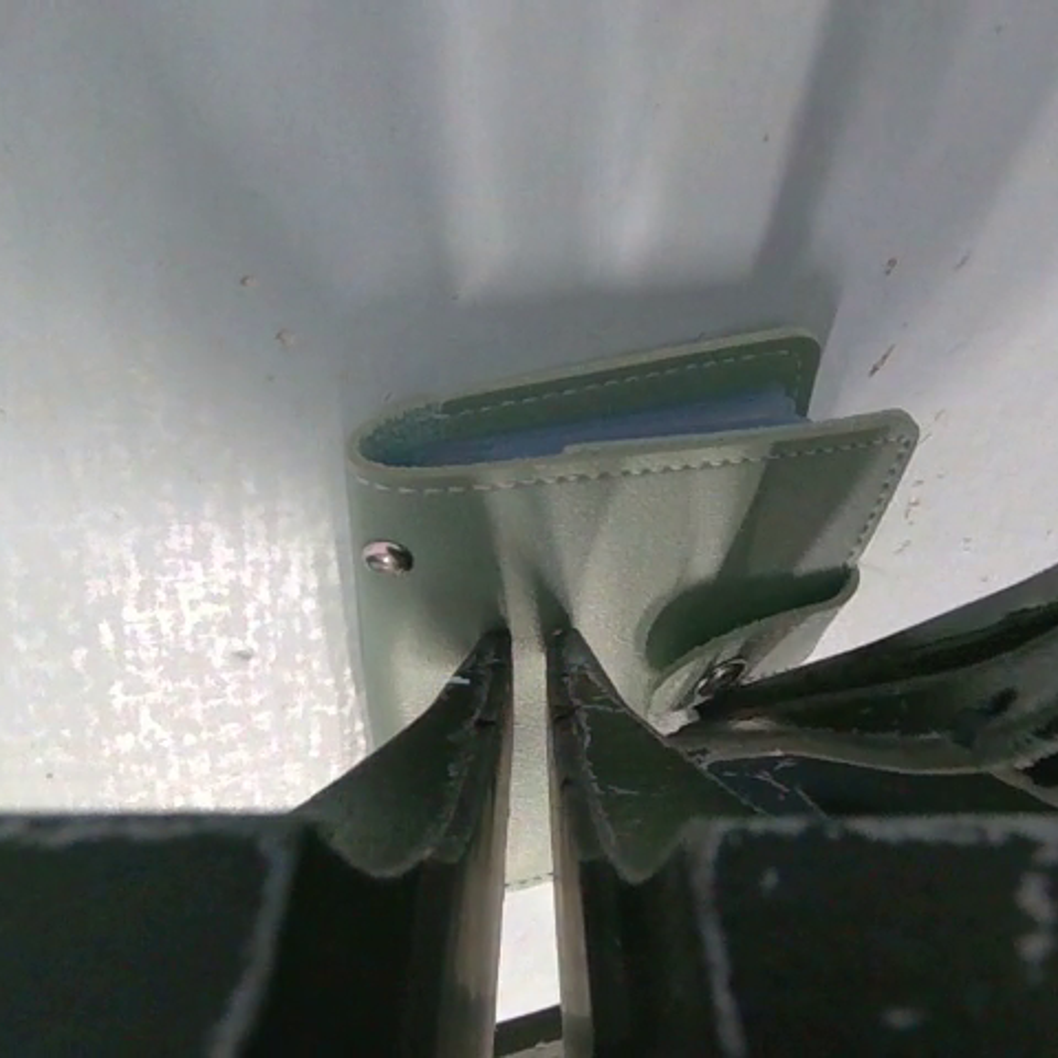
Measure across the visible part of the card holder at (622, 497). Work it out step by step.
True size ≈ 9.1 cm
Opposite edges: (368, 723), (818, 344)
Size in the image = √((818 - 368)² + (723 - 344)²) = 588 px
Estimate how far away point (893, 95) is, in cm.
12.1
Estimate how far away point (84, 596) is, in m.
0.127
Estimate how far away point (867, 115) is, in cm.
12.1
